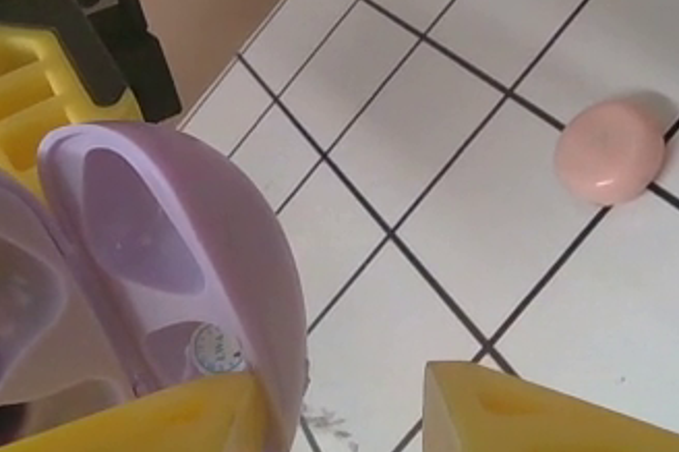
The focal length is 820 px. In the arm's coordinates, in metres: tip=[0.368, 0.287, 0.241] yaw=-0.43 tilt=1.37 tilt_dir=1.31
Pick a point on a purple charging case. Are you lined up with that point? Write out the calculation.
Purple charging case: pixel (17, 314)
Spot straight below the gripper: (340, 408)
Gap right in the image ~ -0.018 m
Gap up in the image ~ 0.005 m
Image right, in the arm's axes = (cos(yaw), sin(yaw)) = (cos(-0.43), sin(-0.43)) = (0.909, -0.417)
Image up, in the arm's axes = (-sin(yaw), cos(yaw)) = (0.417, 0.909)
Move = gap right * image right + gap up * image up = -0.018 * (0.909, -0.417) + 0.005 * (0.417, 0.909) = (-0.014, 0.012) m
New position = tip + move = (0.368, 0.287) + (-0.014, 0.012) = (0.354, 0.299) m
Length of the move = sqrt((-0.014)**2 + 0.012**2) = 0.018 m
Lined up (within 0.02 m)? 0.018 < 0.02, so yes
